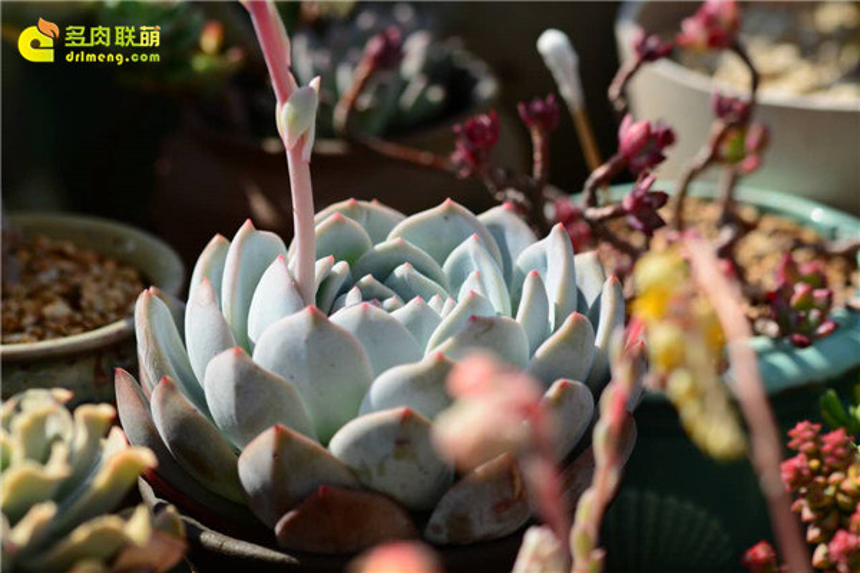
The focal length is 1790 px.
How long does the succulent rosette @ column 366, row 371 measure from end to end?
A: 19mm
B: 42mm
C: 9mm
D: 91mm
Answer:
D
